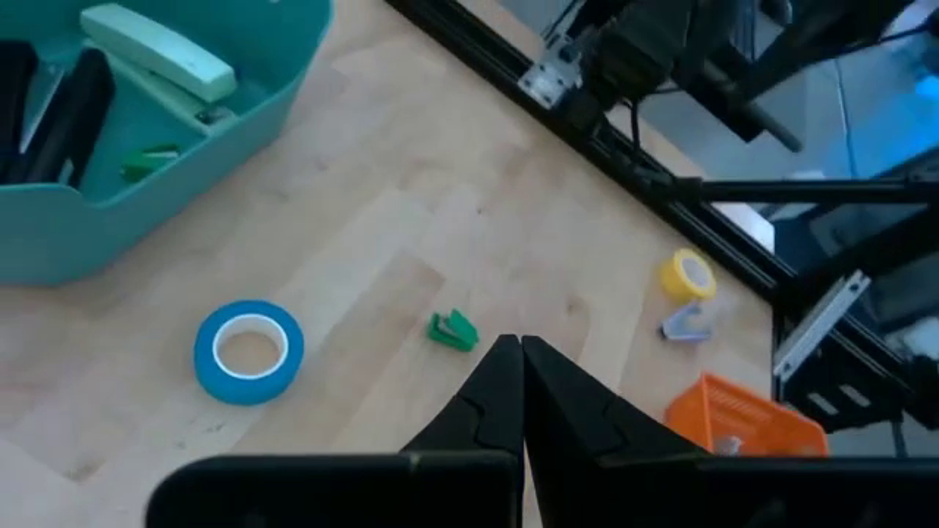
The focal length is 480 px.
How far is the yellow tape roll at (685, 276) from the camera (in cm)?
52.5
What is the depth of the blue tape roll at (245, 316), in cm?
29.4
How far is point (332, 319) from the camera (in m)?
0.348
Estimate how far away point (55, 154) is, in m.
0.285
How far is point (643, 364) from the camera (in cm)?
46.5
